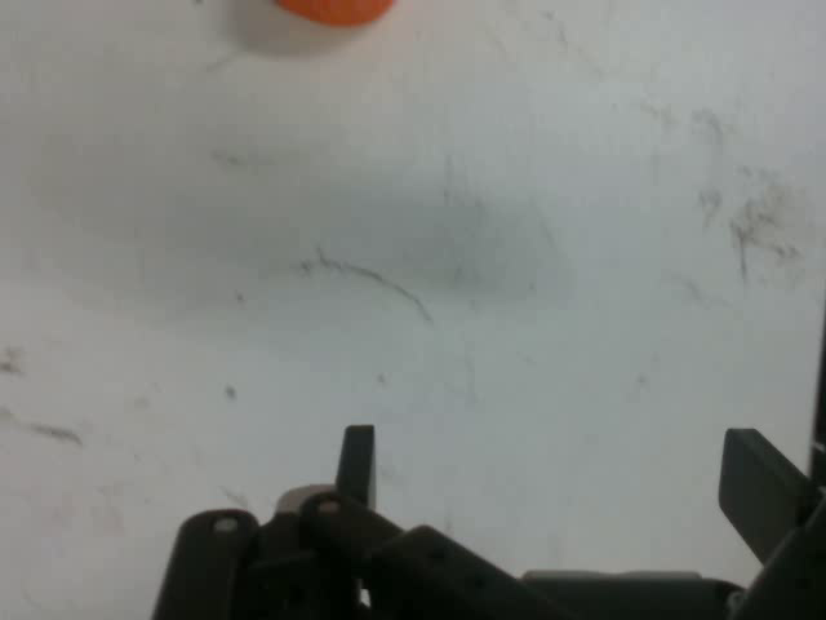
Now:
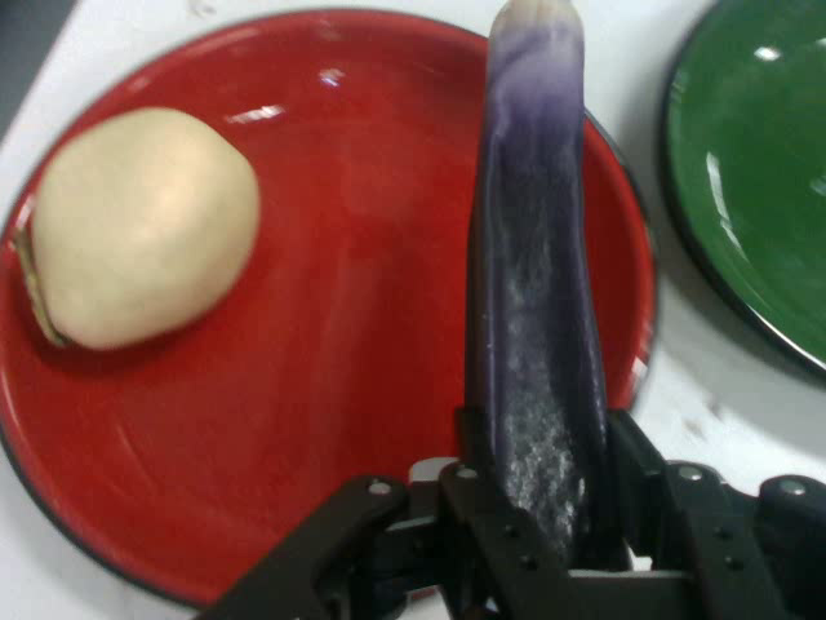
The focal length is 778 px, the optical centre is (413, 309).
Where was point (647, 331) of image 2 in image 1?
out of view
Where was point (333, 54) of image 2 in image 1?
out of view
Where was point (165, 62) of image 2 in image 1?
out of view
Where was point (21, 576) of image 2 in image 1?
out of view
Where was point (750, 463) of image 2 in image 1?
out of view
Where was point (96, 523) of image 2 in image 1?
out of view
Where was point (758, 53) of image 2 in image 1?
out of view
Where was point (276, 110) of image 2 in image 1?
out of view
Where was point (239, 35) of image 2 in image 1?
out of view
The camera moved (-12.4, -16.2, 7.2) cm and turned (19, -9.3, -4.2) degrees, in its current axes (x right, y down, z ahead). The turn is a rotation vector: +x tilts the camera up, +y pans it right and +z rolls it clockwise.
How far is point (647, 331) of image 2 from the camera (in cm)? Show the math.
Match in image 1: out of view, so can't triangulate
Depth by eye: about 27.1 cm
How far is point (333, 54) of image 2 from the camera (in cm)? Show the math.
Match in image 1: out of view, so can't triangulate
Depth by eye: about 33.6 cm
